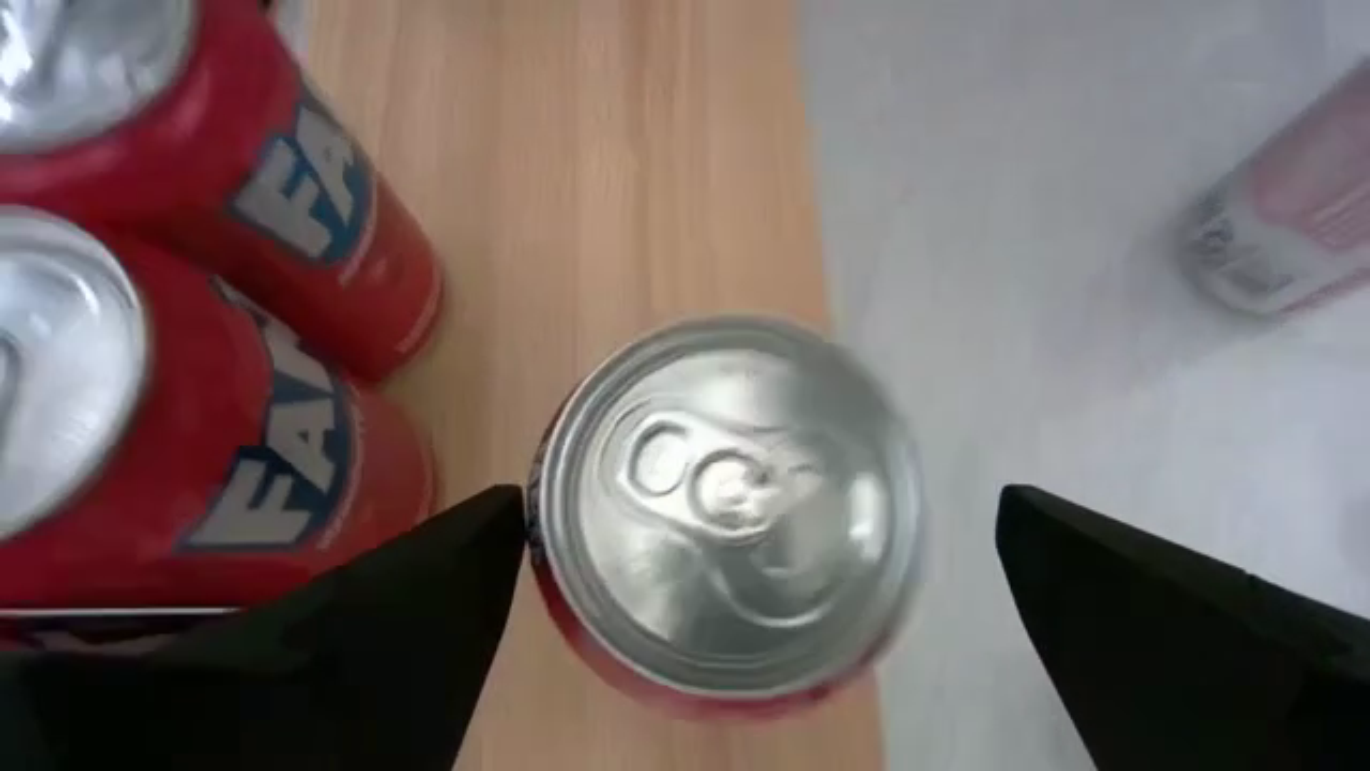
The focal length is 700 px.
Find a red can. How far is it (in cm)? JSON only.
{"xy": [210, 470], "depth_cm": 11.0}
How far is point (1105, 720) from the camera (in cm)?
8.2
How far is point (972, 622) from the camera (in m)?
0.250
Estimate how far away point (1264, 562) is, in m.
0.258
